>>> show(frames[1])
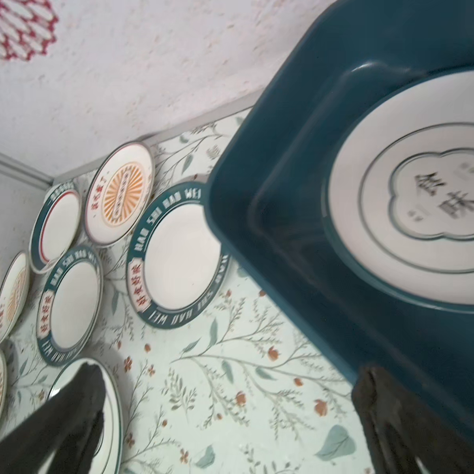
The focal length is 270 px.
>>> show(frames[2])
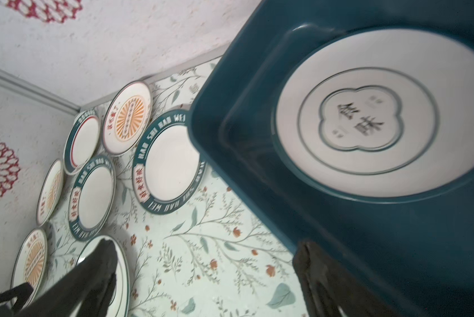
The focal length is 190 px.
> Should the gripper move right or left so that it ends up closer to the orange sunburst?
Left
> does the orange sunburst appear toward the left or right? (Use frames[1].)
Left
